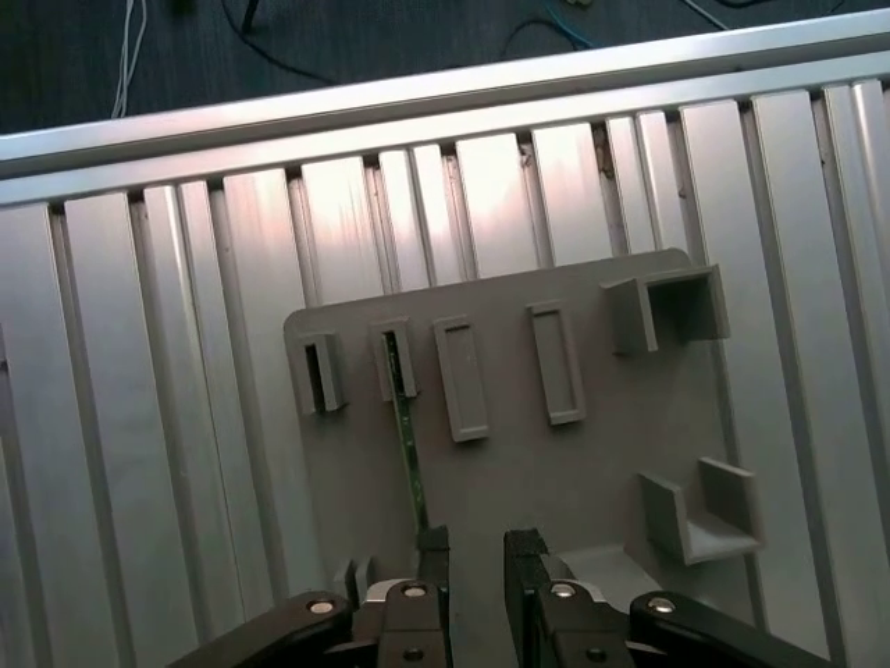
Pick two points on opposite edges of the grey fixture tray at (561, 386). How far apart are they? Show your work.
Actual span ≈ 20.7 cm
Edges: (315, 502), (724, 434)
Span in the image = √((724 − 315)² + (502 − 434)²) = 415 px
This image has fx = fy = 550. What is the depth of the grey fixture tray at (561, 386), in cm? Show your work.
Distance = focal length × actual span / span in the image = 550 × 20.7 / 415 = 27.4 cm
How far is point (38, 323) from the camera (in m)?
0.273
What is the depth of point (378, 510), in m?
0.269
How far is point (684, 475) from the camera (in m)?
0.275
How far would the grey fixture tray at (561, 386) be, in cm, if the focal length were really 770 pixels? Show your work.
Distance = focal length × actual span / span in the image = 770 × 20.7 / 415 = 38.4 cm
